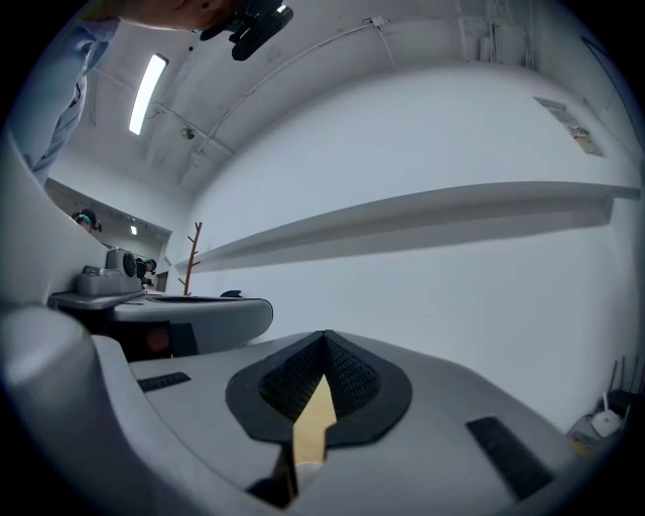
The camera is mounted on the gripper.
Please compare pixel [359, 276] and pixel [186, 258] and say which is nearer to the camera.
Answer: pixel [359, 276]
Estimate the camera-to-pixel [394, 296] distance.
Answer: 56.3 cm
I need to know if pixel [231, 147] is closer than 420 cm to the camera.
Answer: yes
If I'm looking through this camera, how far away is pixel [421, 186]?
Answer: 46.3 cm
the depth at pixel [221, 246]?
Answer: 108.6 cm
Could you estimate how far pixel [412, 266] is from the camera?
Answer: 55.9 cm
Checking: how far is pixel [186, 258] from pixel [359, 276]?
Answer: 217.9 cm
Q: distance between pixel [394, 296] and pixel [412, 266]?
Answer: 14.1 cm
